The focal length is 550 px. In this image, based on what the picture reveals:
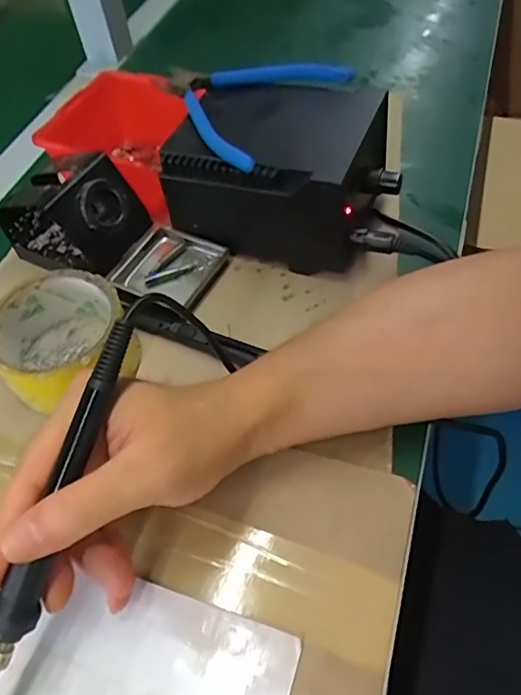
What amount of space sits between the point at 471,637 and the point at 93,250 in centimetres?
40.0

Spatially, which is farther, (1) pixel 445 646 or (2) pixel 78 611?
(1) pixel 445 646

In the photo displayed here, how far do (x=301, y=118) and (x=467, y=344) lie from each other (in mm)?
201

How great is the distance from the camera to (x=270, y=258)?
1.368 ft

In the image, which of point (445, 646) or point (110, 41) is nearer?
point (445, 646)

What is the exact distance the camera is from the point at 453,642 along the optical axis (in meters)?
0.411

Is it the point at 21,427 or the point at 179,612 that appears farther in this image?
the point at 21,427

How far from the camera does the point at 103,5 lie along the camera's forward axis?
1.873 feet

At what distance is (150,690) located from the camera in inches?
10.33

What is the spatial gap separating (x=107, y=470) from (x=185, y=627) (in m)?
0.105

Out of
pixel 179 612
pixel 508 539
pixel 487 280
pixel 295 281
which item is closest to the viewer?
pixel 179 612

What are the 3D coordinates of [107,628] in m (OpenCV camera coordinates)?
(-0.078, 0.143, 0.279)

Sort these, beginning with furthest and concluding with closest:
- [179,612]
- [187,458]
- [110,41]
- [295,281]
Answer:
[110,41] > [295,281] > [179,612] > [187,458]

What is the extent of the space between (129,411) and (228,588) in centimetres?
11.3

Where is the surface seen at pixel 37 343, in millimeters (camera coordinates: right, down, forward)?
(-158, -3, 388)

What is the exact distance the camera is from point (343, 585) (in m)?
0.286

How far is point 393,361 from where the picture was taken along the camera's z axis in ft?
0.973

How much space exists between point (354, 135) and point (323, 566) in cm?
26.9

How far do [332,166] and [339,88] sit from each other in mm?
88

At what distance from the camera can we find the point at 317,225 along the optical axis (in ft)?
1.217

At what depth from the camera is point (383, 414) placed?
303 millimetres

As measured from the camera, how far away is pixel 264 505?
0.311 meters

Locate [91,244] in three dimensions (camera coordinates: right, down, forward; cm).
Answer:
(-12.0, -7.3, 38.9)
